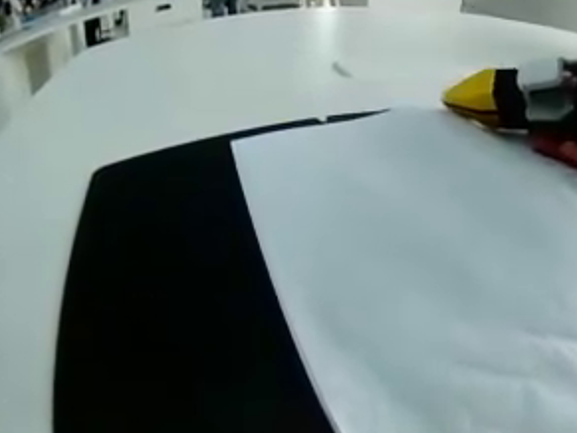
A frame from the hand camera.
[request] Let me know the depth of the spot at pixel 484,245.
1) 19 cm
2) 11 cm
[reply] 1
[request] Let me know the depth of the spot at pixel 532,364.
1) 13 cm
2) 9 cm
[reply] 1
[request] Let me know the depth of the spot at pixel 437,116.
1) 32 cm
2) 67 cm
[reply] 1
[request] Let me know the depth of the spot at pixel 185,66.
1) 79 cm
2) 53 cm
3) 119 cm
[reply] 2
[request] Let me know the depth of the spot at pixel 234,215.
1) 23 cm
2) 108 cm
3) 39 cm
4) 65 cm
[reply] 1
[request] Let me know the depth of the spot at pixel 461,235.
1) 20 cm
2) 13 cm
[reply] 1
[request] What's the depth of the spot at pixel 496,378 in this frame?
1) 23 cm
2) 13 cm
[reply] 2
